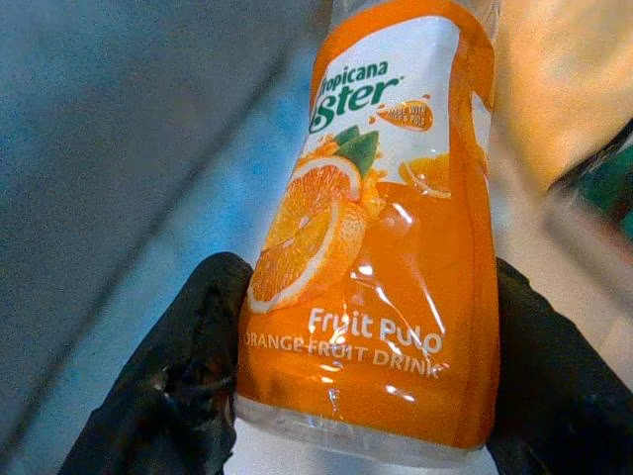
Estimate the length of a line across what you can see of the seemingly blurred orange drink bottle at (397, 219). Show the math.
Real size ≈ 4.3 cm
Edges: (278, 210), (490, 227)
Size in pixels = √((490 - 278)² + (227 - 210)²) = 213 px
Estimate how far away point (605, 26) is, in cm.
14.2
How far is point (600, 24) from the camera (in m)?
0.14
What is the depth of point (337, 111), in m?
0.09
